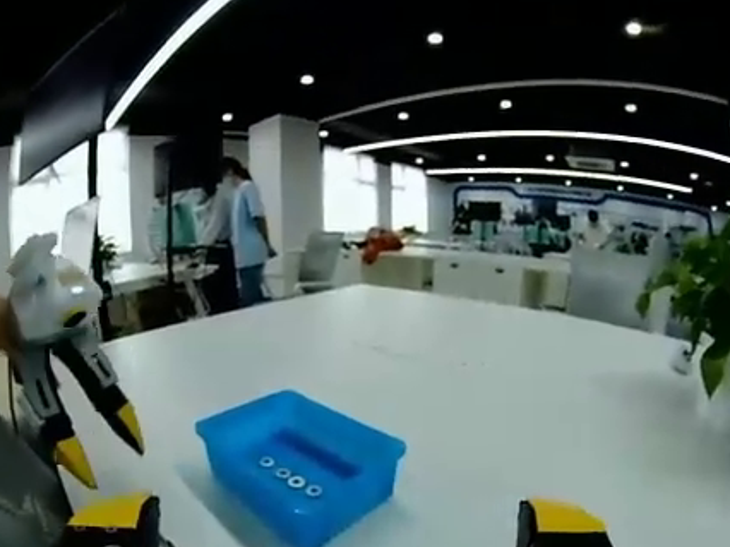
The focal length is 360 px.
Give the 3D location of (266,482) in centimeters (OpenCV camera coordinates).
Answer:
(-7.0, 15.0, 22.3)

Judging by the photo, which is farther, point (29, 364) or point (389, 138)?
point (389, 138)

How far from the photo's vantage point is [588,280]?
1457mm

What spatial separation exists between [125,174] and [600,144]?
645.2 cm

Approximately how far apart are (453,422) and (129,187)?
4511 millimetres

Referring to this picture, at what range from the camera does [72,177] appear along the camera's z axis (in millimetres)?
3042

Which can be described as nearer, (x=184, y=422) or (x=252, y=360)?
(x=184, y=422)

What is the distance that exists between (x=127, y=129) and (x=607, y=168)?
256.80 inches

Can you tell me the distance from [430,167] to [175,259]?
4616mm

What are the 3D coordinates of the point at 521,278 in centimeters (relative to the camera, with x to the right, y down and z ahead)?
(114.8, 0.8, 248.1)

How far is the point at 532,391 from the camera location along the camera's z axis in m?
0.484

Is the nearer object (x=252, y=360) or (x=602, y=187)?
(x=252, y=360)

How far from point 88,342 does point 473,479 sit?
15.08 inches

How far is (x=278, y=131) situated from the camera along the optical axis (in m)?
3.857

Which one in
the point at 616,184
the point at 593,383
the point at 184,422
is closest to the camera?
the point at 184,422

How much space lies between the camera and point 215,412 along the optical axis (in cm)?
41.2

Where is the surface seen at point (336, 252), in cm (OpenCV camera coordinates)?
(-18.2, -13.5, 235.4)

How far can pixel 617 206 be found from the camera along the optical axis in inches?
173.29

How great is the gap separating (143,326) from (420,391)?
2.696 meters

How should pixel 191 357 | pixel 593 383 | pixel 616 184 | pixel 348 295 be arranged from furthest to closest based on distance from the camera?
pixel 616 184, pixel 348 295, pixel 191 357, pixel 593 383

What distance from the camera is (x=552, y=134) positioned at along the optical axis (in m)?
4.194

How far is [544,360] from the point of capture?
611 millimetres

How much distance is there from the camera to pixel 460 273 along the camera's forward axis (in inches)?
108.98
